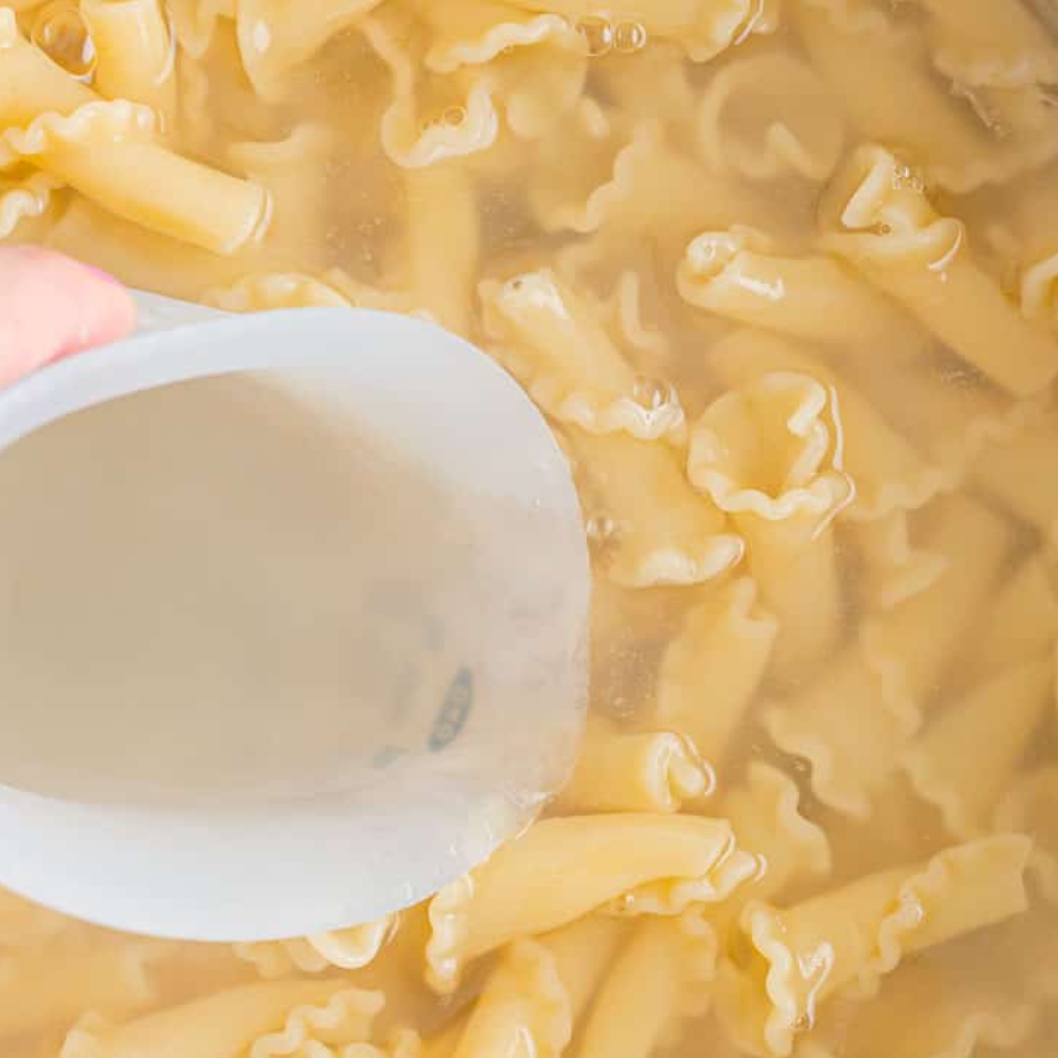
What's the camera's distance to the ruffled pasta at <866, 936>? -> 42.2 cm
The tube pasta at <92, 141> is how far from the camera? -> 41.7 cm
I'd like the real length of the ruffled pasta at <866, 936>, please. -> 4.4 cm
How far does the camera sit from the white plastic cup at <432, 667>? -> 40.7 cm
